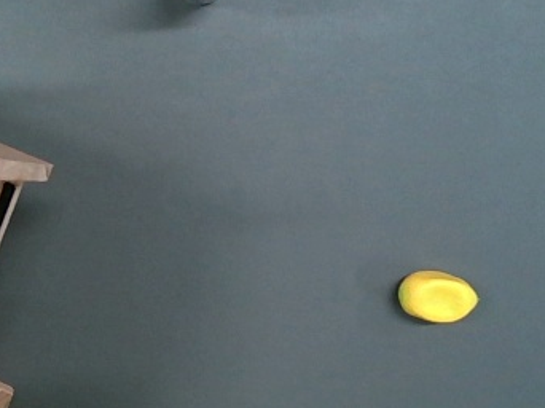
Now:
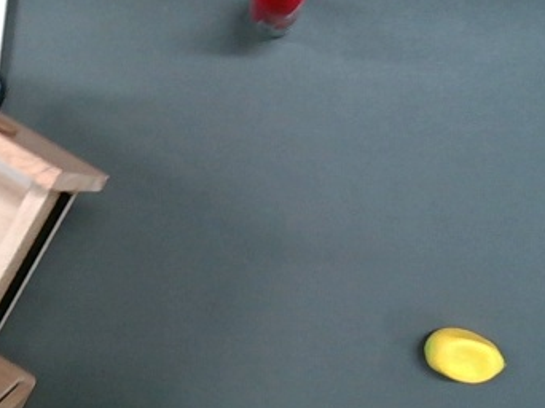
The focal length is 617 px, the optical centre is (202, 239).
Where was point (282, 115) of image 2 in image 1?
[223, 82]
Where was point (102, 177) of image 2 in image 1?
[46, 166]
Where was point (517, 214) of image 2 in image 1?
[468, 148]
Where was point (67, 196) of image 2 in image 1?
[12, 188]
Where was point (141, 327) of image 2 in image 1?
[112, 318]
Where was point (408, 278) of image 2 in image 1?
[372, 227]
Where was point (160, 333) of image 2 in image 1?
[133, 321]
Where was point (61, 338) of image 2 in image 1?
[33, 342]
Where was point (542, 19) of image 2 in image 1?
out of view
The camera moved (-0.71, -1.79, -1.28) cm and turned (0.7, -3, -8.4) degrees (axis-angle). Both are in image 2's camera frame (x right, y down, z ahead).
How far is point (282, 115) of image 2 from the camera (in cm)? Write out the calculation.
Same point in image 1: (223, 82)
Lens distortion: small
Corrected for the turn = (223, 82) rotated by (-0.7, 3, 8.4) degrees = (277, 96)
Shift in y = 96 − 115 = -19 px
Pixels from centre = 96 − 239 = -143 px
Depth = (focal length × move down − pixels from centre × move ahead) / shift = (617 × (-1.79) − (-143) × (-1.28)) / (-19) = (-1104.43 − 183.04) / (-19) = -1287.47 / (-19) = 67.8 cm
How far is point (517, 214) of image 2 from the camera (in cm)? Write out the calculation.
Same point in image 1: (468, 148)
Lens distortion: small
Corrected for the turn = (468, 148) rotated by (-0.7, 3, 8.4) degrees = (517, 197)
Shift in y = 197 − 214 = -17 px
Pixels from centre = 197 − 239 = -42 px
Depth = (focal length × move down − pixels from centre × move ahead) / shift = (617 × (-1.79) − (-42) × (-1.28)) / (-17) = (-1104.43 − 53.76) / (-17) = -1158.19 / (-17) = 68.1 cm
